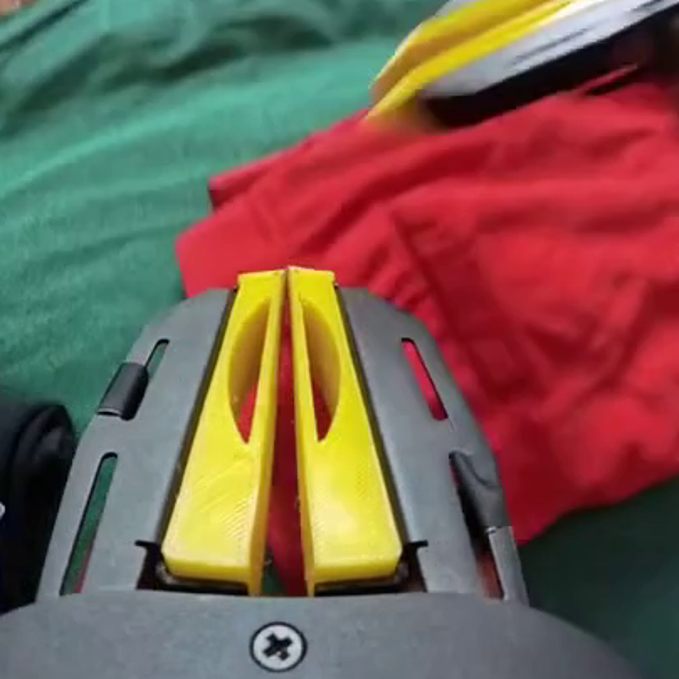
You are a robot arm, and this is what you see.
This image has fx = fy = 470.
Question: What's the camera-distance offset of the point at (219,94) beyond the point at (494,236) (inches)?
Answer: 4.0 inches

Question: If I'm looking through this camera, how far away is the point at (533,407) (inches)?
Answer: 10.2 inches

Question: Which has the larger depth value, the point at (372,656) or the point at (378,520)?
Answer: The point at (378,520)

Question: Need to know the nearer one: the point at (568,251) or the point at (384,21).
Answer: The point at (568,251)

Question: how far between the point at (384,21) and the point at (372,656)
[inches]
Answer: 21.4 inches

